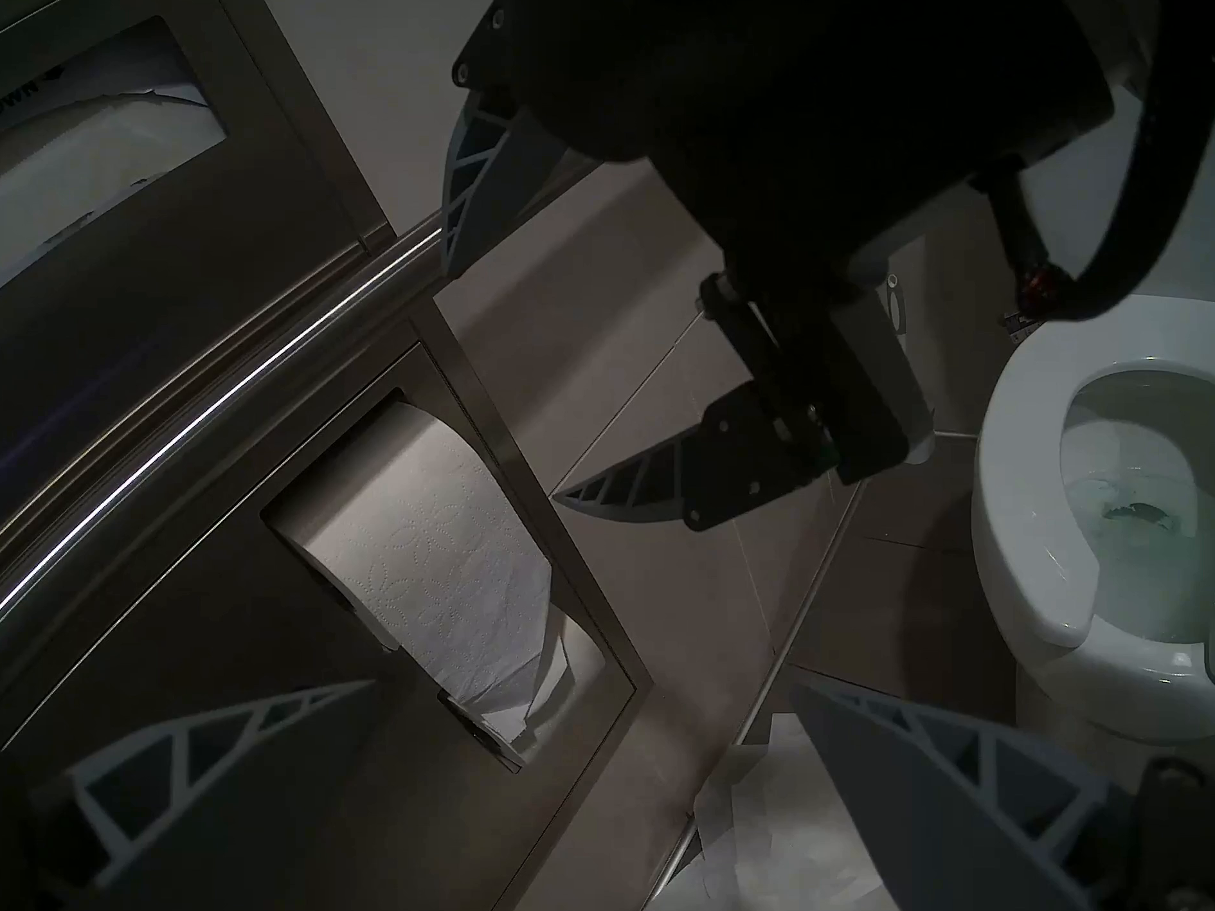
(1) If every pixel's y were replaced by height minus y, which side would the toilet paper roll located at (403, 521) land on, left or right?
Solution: left
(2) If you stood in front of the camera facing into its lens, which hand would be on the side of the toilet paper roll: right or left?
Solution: right
